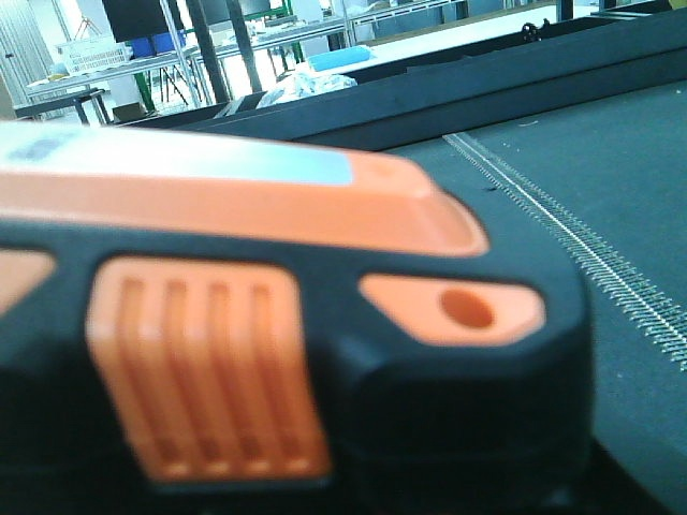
Estimate how far from the lens the spot at <140, 393> is. Answer in centimeters. Number only. Answer: 6.0
Which is the more faraway one, the spot at <639, 407> or the spot at <345, 167>? Answer: spot at <639, 407>
How far is the spot at <66, 206> from me, looking through this camera, in centimeters? Number only. Answer: 6.7
Checking: how far is the spot at <423, 249> from my camera right now, in centimeters? Number only. Answer: 7.1
What distance separates the spot at <140, 179> from the camera, in centimeters? Number only. Answer: 7.3
